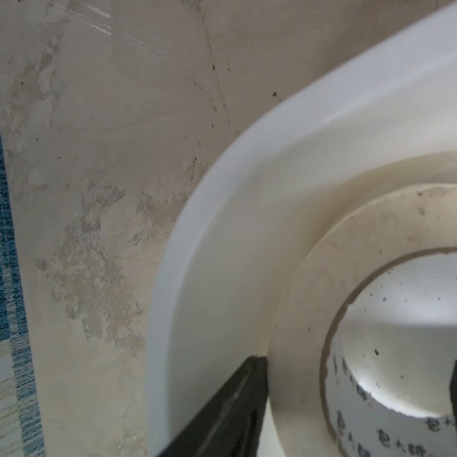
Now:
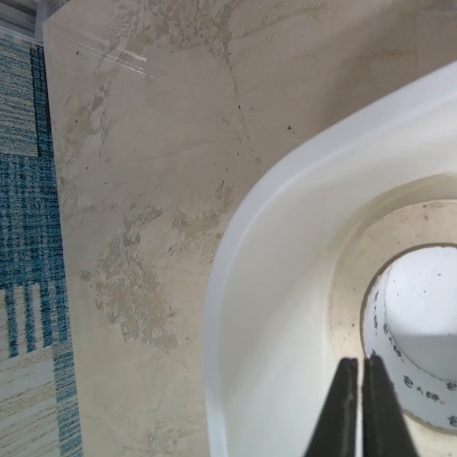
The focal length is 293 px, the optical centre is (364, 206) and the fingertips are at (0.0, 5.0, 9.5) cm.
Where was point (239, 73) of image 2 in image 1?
[213, 24]
